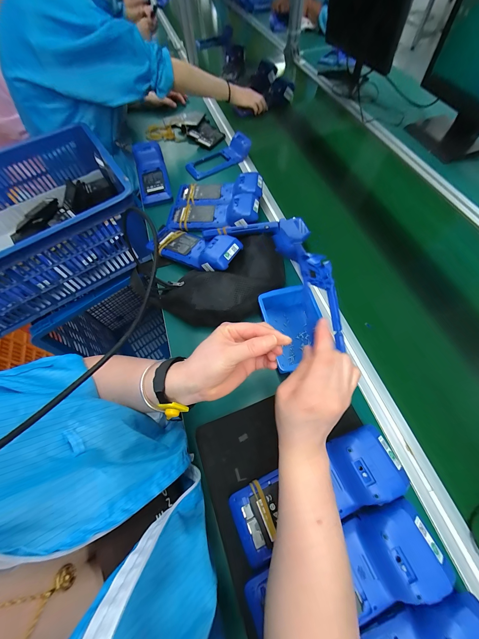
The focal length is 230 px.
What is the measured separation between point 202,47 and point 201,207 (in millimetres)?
1242

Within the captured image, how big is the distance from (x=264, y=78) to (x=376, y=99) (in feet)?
1.435

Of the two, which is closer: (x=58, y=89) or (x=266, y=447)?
(x=266, y=447)

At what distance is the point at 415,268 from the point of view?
3.744 ft

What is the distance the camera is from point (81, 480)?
193 mm

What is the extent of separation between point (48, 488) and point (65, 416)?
0.228 ft

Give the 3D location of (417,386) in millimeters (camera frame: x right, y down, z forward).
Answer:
(843, 319, 1112)

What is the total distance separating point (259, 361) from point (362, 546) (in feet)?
0.829

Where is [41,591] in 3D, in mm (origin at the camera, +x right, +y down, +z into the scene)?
(-134, 184, 159)

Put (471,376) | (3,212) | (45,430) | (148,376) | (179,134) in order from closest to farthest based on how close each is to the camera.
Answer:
(45,430)
(148,376)
(3,212)
(179,134)
(471,376)

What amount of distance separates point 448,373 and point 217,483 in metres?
1.176

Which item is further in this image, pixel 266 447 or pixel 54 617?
pixel 266 447

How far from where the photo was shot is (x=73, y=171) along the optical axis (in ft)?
2.327

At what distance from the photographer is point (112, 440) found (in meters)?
0.245

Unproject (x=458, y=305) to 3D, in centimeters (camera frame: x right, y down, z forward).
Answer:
(97.4, -6.1, 104.2)

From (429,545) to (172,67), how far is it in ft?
3.769

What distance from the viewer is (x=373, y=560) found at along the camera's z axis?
27.2 cm

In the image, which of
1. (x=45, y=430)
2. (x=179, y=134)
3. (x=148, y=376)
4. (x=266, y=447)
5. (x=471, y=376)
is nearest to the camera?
(x=45, y=430)

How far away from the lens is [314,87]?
1062 mm

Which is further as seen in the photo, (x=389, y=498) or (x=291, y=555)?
(x=389, y=498)

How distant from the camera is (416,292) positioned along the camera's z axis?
1.166 metres

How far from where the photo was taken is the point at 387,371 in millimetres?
1270

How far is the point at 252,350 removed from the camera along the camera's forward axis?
24.9 centimetres
